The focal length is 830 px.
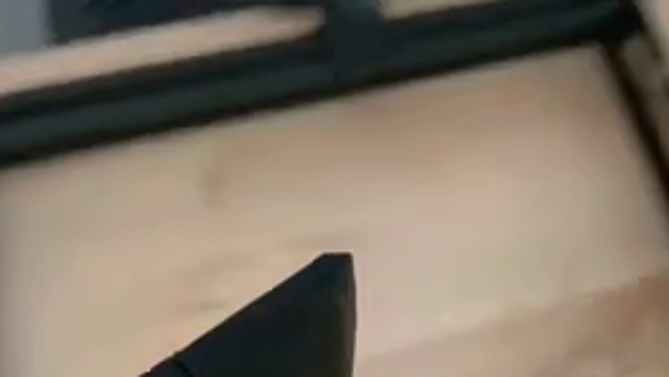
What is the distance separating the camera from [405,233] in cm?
29.0

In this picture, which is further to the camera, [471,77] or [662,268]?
[471,77]

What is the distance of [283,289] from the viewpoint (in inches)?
3.76

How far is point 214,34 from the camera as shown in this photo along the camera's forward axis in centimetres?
30.6

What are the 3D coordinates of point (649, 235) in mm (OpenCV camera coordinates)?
(114, 17, 286)

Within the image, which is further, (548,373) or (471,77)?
(471,77)

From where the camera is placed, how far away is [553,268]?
0.28m

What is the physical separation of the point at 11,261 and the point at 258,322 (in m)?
0.23

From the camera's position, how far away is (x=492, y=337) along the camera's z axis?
275mm

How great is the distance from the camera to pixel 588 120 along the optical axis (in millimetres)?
305

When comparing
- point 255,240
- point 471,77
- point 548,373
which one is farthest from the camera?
point 471,77

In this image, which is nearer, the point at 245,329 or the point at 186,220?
the point at 245,329

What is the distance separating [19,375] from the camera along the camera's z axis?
0.907ft

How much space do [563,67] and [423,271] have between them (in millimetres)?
100

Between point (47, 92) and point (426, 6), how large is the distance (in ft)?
0.45

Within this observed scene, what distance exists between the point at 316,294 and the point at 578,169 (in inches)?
8.91

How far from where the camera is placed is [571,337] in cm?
27.4

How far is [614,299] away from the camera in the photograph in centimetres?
27.8

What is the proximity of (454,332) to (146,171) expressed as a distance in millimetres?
122

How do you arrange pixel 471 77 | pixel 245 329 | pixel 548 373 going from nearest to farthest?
pixel 245 329 < pixel 548 373 < pixel 471 77

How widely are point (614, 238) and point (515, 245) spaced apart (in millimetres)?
36

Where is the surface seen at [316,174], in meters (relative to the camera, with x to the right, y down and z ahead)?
(-0.005, -0.005, 0.300)

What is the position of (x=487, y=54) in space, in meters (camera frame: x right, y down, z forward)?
(0.059, -0.051, 0.310)
